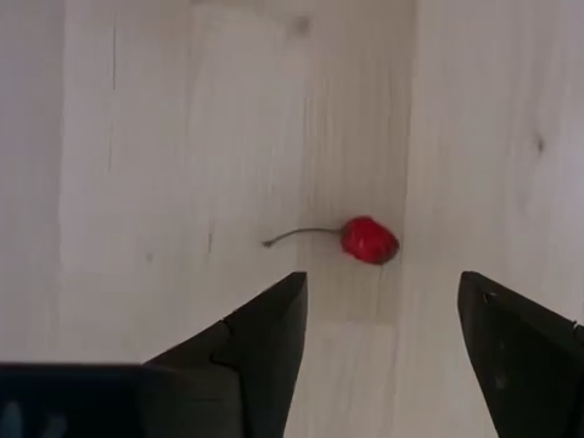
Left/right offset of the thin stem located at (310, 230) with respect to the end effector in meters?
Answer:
Estimate: 0.02 m left.
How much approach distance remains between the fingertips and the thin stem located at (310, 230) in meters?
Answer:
That'd be 0.07 m.
